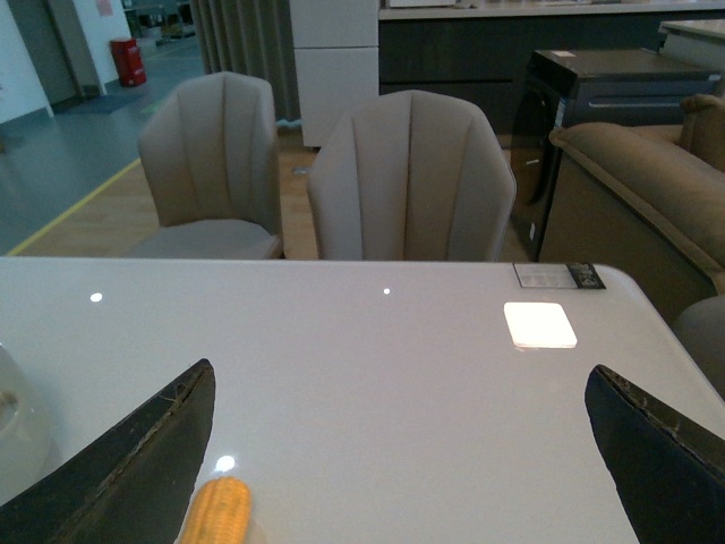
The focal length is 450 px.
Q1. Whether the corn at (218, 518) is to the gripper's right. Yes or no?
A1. No.

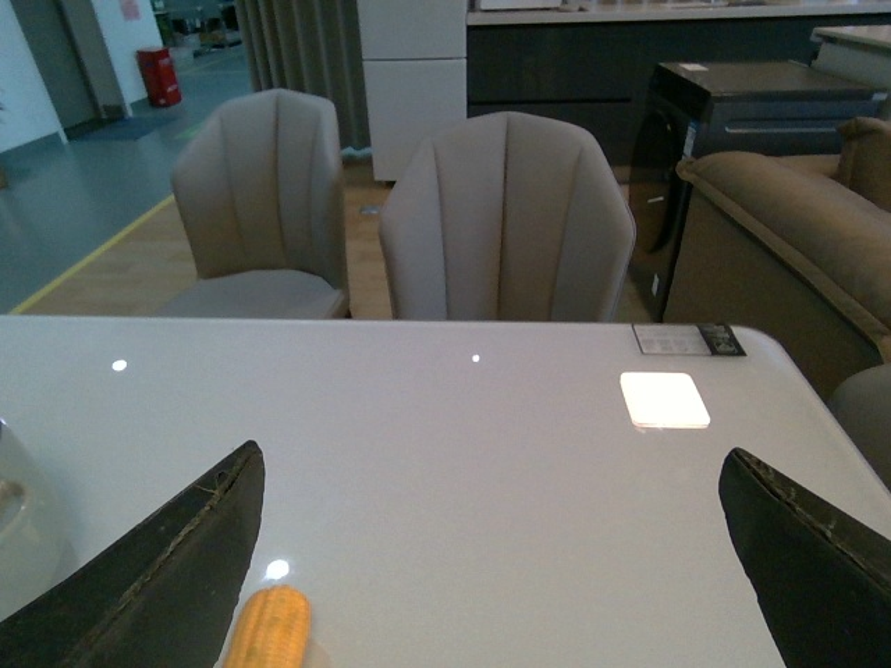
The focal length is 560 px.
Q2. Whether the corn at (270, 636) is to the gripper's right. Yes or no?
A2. No.

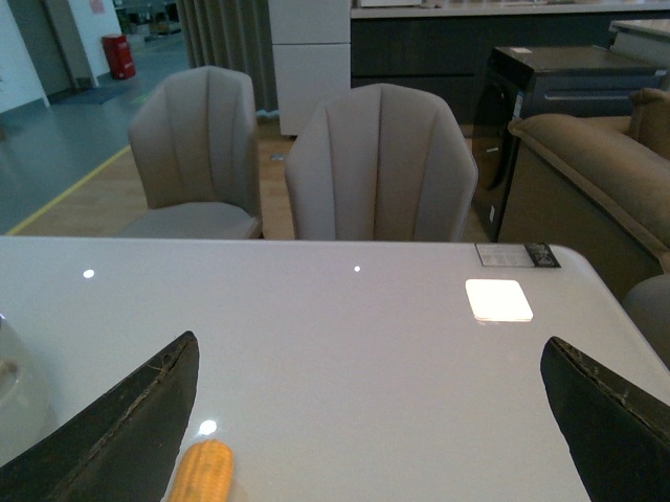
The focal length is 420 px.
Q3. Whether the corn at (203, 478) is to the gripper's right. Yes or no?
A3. No.

